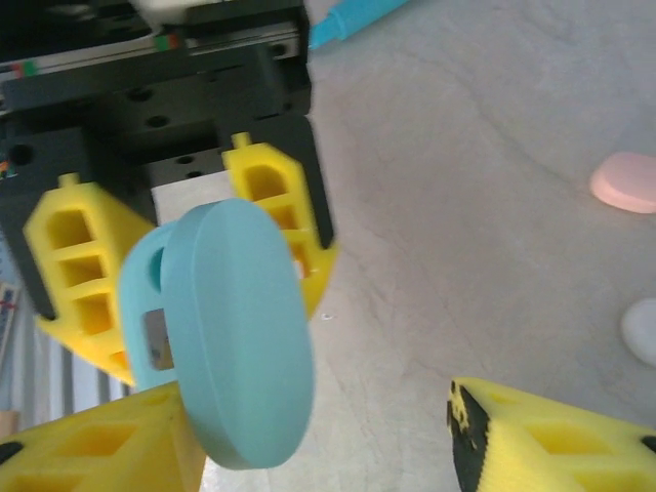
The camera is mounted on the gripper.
- Point (604, 221) and point (132, 51): which is further from the camera?
- From the camera's viewpoint, the farther of point (604, 221) and point (132, 51) is point (604, 221).
- What's the camera's distance to point (183, 443), in mm?
- The distance from the camera to point (183, 443) comes out to 77mm.
- Which of point (273, 239) and point (592, 280) is at the greater distance from the camera?
- Of point (273, 239) and point (592, 280), the one farther from the camera is point (592, 280).
- Where along the depth axis is point (572, 255), counting from the camera, in mm?
- Point (572, 255) lies at roughly 316mm from the camera.
